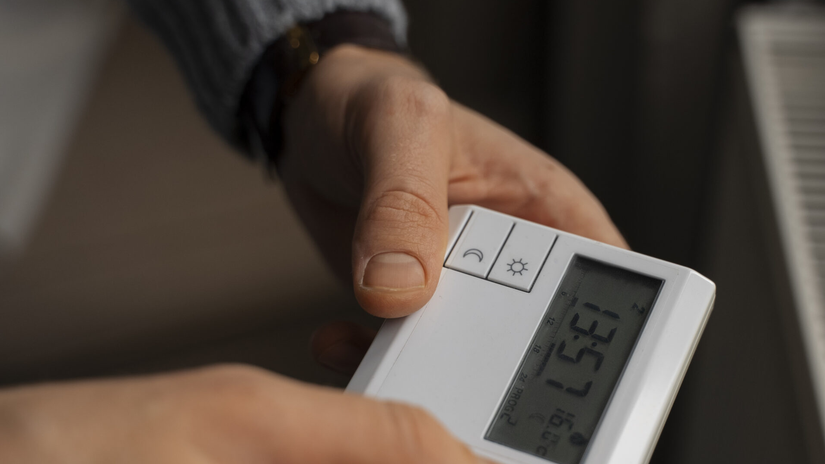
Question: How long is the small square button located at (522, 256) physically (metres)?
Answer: About 0.020 m

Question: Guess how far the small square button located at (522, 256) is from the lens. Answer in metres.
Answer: About 0.327 m

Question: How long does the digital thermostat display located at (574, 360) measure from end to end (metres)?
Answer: About 0.056 m

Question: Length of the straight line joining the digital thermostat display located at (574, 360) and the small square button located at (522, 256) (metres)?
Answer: About 0.037 m

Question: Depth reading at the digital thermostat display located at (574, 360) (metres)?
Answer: About 0.310 m

